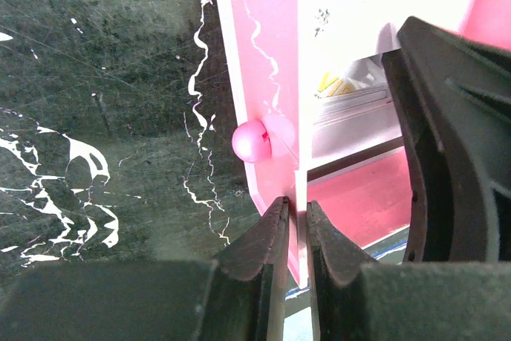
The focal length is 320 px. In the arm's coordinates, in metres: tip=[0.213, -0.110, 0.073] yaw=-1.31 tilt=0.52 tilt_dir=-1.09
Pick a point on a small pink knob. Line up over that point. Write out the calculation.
Small pink knob: at (251, 140)
Spot straight below the gripper: (247, 134)
Offset right in the picture ≈ -0.012 m
Offset up in the picture ≈ 0.030 m
Picture right, in the arm's axes = (cos(yaw), sin(yaw)) = (cos(-1.31), sin(-1.31)) = (0.258, -0.966)
Picture up, in the arm's axes = (-sin(yaw), cos(yaw)) = (0.966, 0.258)
Move = offset right · picture right + offset up · picture up = -0.012 · (0.258, -0.966) + 0.030 · (0.966, 0.258) = (0.026, 0.019) m
Goal = tip + move = (0.213, -0.110) + (0.026, 0.019) = (0.239, -0.091) m
Distance to move = √(0.026² + 0.019²) = 0.032 m
Lined up before the move (within 0.02 m)? 0.032 ≥ 0.02, so no
